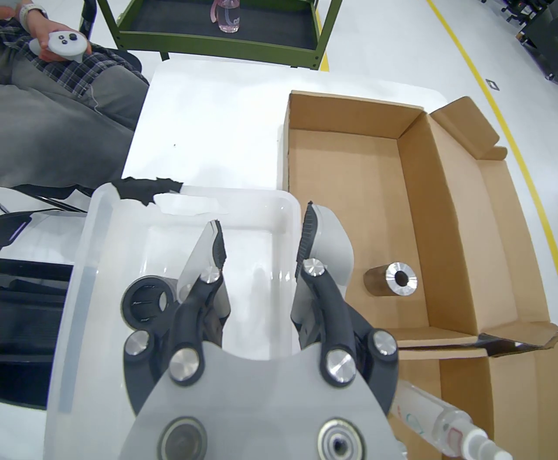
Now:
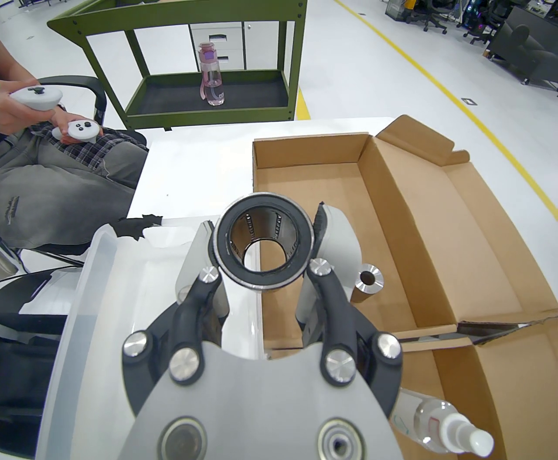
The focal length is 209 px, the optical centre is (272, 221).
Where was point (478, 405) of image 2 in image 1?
[476, 406]
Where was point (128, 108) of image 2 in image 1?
[121, 21]
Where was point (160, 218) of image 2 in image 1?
[179, 184]
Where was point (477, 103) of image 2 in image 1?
[499, 88]
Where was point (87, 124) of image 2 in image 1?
[72, 37]
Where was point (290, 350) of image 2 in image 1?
hidden
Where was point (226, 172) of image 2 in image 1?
[247, 126]
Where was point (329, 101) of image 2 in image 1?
[352, 51]
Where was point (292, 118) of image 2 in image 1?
[317, 66]
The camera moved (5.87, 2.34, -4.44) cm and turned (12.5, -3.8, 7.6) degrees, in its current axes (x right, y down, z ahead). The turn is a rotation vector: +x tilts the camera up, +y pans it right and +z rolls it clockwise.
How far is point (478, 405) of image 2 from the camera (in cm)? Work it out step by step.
Same point in image 1: (476, 406)
Lens distortion: too large to triangulate
Depth by eye ≈ 18.0 cm
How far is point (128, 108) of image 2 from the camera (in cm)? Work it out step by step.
Same point in image 1: (121, 21)
Lens distortion: too large to triangulate
Depth by eye ≈ 78.2 cm
